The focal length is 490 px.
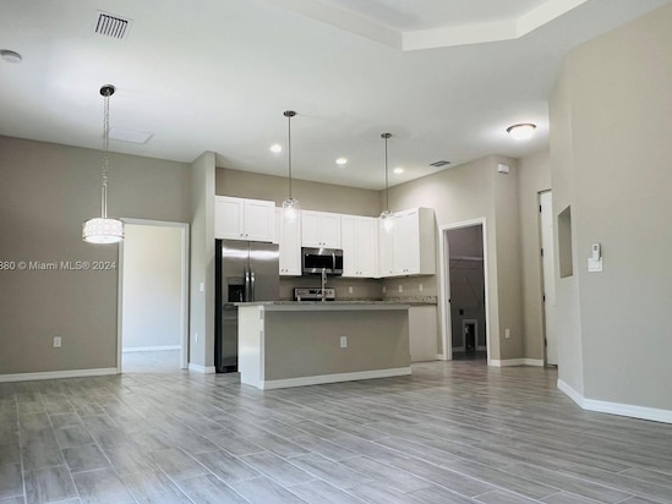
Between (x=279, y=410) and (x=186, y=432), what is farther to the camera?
(x=279, y=410)

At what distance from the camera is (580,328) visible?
396 cm

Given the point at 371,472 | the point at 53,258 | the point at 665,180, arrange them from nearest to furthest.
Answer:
the point at 371,472, the point at 665,180, the point at 53,258

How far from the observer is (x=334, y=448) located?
289cm

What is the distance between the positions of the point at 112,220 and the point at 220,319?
2.22 metres

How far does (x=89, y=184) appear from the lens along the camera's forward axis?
21.4 feet

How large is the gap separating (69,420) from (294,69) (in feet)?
11.1

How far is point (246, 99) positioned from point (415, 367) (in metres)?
4.02

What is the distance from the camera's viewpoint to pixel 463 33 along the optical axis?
13.2ft

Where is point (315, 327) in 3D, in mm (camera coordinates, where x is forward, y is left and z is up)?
(5347, 224, -821)

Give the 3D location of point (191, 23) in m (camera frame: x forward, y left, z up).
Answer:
(3.69, 1.05, 1.67)

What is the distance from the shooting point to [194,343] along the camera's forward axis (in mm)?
6929

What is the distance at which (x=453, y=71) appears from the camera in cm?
447

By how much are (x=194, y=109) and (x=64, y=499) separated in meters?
4.09

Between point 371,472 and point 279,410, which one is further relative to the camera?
point 279,410

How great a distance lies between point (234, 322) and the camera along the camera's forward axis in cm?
659

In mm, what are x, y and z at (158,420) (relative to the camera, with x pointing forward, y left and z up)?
(3704, 1330, -1265)

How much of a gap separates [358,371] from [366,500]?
3574mm

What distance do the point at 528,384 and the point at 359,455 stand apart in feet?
9.86

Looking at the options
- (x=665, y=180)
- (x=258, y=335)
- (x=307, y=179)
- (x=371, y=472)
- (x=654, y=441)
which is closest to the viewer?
(x=371, y=472)

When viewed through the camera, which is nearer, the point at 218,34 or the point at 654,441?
the point at 654,441

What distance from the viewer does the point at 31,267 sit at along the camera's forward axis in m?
6.08

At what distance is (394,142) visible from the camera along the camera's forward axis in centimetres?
640
